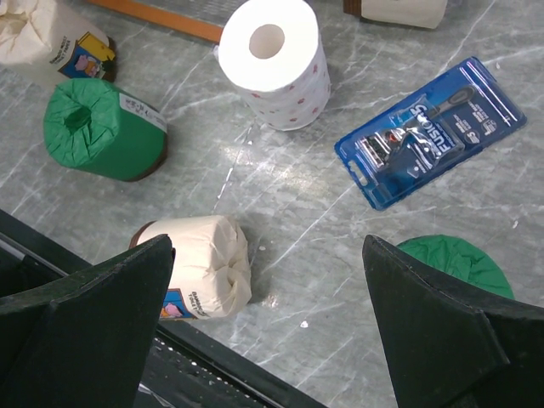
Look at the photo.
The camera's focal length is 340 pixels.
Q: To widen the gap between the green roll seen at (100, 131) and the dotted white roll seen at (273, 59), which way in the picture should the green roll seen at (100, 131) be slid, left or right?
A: left
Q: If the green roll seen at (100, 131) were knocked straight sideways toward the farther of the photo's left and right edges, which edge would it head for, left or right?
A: right
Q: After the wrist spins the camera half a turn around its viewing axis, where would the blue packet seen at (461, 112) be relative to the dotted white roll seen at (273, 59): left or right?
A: left
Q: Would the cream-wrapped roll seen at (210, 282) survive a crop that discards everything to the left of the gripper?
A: no
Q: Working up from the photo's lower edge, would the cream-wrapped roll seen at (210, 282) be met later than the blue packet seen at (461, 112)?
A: no
